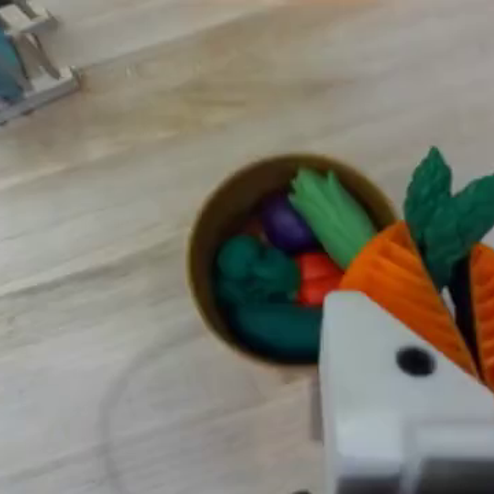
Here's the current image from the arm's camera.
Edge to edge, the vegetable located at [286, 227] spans 3.1 cm.
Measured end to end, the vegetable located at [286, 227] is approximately 4.5 cm.
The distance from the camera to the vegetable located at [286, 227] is 36.3 cm.
